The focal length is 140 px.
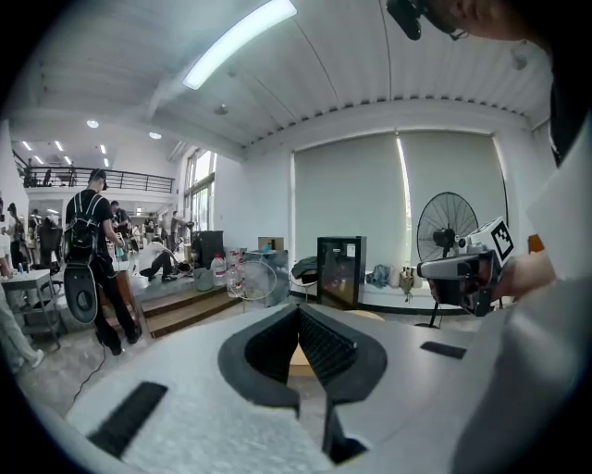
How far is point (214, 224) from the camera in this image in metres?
3.483

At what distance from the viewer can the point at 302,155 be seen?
2314 millimetres

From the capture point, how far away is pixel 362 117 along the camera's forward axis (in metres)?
1.515

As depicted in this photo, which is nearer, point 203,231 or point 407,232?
point 407,232

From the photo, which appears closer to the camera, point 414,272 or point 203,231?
point 414,272

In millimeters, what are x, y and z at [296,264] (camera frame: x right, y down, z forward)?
(17, 420, 2023)

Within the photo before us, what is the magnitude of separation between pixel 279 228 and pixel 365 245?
151.3 centimetres

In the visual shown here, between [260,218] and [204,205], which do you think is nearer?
[260,218]

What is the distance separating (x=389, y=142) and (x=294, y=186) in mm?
1704

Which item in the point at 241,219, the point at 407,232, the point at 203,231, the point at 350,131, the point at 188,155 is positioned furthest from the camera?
the point at 188,155

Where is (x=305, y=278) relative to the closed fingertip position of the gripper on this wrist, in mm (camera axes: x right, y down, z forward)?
(127, 495, 1645)

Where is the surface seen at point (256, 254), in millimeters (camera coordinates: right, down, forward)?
(-543, 259, 1918)

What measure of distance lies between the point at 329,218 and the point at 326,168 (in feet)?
2.713

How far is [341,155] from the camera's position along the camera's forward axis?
1979 millimetres

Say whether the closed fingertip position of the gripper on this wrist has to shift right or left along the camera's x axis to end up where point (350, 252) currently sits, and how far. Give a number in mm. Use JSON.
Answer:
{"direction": "right", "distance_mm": 440}

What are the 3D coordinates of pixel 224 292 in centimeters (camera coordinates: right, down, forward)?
(-120.2, 95.6, 212.8)

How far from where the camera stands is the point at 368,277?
1.718 metres

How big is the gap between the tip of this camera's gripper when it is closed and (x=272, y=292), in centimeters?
198.8

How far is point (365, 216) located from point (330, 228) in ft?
1.816

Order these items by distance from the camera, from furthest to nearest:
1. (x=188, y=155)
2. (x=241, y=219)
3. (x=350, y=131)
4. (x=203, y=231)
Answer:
(x=188, y=155) > (x=241, y=219) > (x=203, y=231) > (x=350, y=131)

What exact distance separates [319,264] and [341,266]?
0.207m

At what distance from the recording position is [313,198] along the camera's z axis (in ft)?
7.392

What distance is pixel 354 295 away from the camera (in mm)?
1078

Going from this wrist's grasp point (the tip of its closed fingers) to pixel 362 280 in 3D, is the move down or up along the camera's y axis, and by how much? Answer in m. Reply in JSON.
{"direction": "down", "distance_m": 0.348}

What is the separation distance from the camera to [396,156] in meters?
1.582

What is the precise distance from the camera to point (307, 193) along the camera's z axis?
229.6 centimetres

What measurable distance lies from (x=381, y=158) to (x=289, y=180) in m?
1.497
